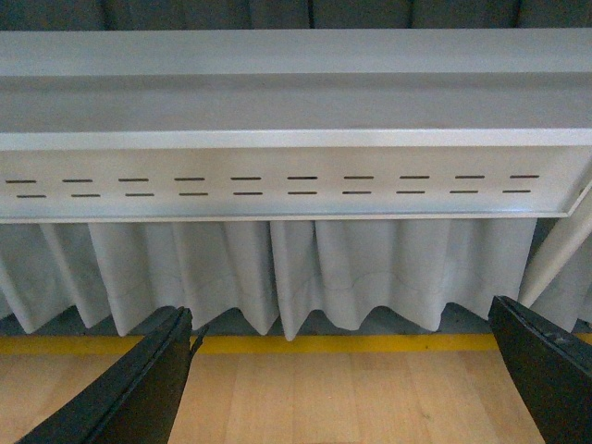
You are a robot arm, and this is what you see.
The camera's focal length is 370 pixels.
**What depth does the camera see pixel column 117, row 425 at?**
0.066 meters

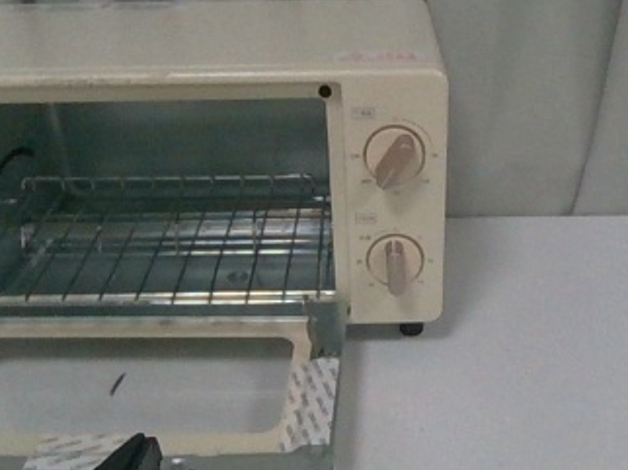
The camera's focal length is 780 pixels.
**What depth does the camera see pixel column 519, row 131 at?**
0.633 meters

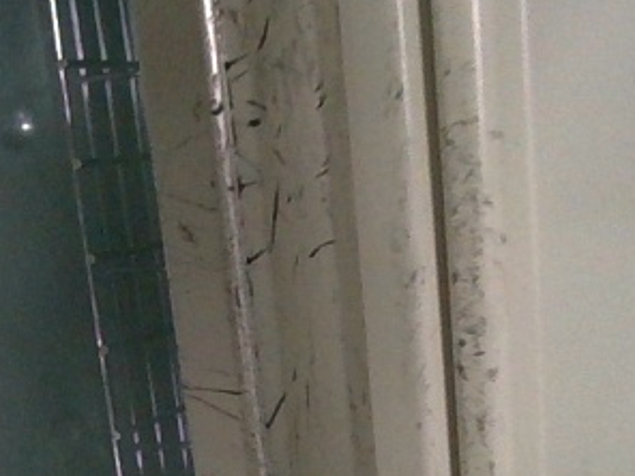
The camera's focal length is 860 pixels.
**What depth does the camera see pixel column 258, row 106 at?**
0.096 meters

